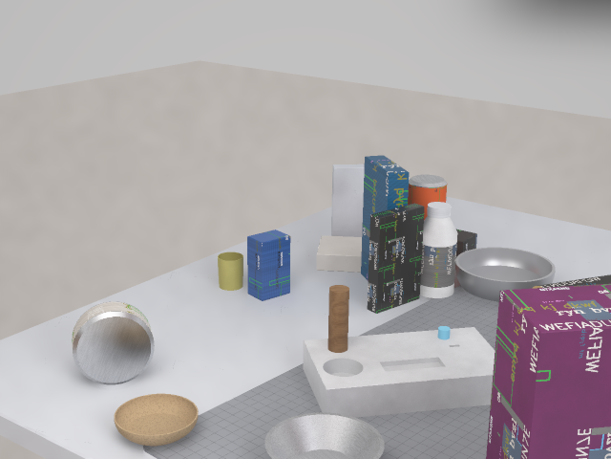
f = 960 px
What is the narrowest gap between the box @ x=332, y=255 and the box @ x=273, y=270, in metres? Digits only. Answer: 0.082
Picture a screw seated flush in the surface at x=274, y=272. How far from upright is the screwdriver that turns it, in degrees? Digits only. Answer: 90
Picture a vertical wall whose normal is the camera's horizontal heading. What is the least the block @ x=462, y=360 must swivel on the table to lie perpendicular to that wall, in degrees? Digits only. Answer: 78
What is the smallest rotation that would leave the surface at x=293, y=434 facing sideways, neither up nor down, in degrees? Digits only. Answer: 39
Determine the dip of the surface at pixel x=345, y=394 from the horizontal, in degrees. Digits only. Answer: 90
